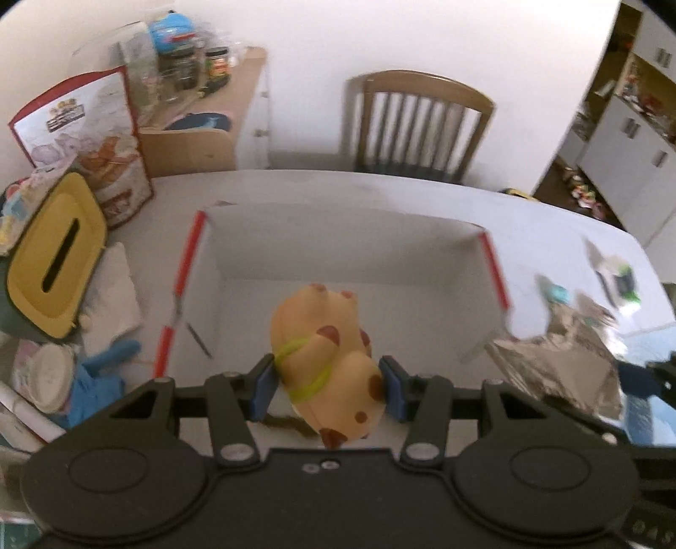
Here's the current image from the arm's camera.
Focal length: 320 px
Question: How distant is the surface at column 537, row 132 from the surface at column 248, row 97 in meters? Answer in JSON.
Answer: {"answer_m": 1.142}

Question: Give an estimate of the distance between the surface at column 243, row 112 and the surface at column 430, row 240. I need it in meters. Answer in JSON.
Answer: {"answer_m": 0.445}

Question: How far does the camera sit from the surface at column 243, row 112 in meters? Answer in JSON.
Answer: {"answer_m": 0.503}

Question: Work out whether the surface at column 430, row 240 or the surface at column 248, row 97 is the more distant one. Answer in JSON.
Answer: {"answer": "surface at column 248, row 97"}

